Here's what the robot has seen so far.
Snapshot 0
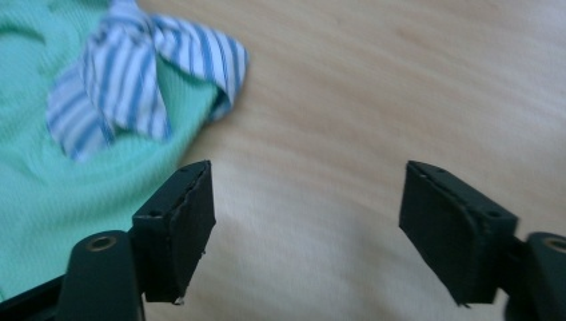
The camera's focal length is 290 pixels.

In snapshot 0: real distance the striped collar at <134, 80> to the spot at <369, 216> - 12.1 cm
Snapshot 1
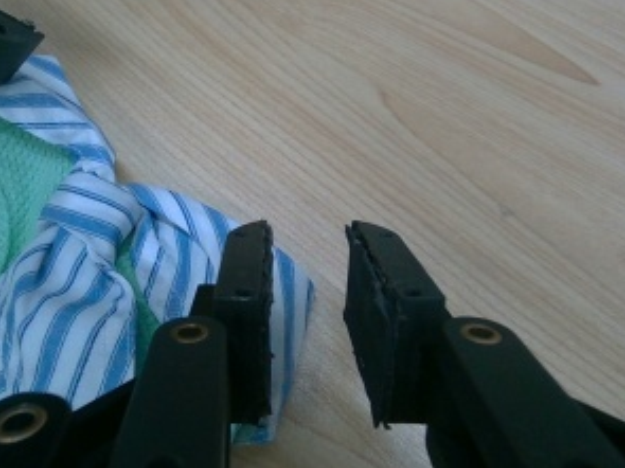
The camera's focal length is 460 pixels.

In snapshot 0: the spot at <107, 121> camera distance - 12.9 cm
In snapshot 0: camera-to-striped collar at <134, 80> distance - 13.1 cm
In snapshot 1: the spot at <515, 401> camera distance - 5.9 cm
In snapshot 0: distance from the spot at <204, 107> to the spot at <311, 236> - 7.4 cm
